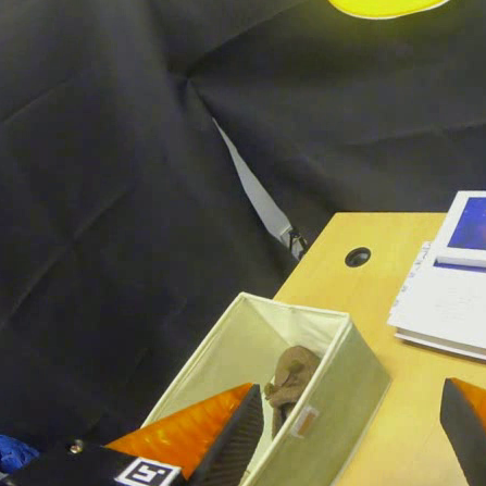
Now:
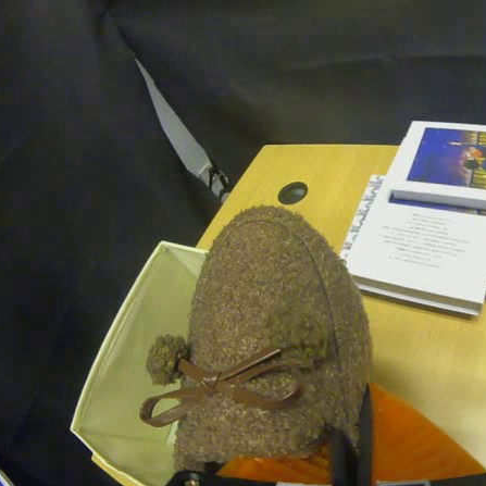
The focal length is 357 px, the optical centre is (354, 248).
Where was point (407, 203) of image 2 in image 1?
[448, 267]
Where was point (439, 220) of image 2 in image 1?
[474, 281]
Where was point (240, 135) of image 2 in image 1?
[316, 203]
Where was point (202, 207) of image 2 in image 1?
[281, 264]
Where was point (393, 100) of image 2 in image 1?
[444, 170]
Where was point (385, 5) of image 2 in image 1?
[427, 82]
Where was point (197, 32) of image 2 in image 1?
[270, 106]
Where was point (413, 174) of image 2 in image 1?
[453, 241]
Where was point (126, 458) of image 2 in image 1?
hidden
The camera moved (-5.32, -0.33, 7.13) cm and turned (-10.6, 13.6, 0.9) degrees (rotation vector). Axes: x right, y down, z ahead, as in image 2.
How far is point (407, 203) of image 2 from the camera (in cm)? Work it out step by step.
Same point in image 1: (448, 267)
Lens distortion: too large to triangulate
Depth by eye ≈ 45.0 cm
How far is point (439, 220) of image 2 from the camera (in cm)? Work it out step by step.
Same point in image 1: (474, 281)
Lens distortion: too large to triangulate
Depth by eye ≈ 42.2 cm
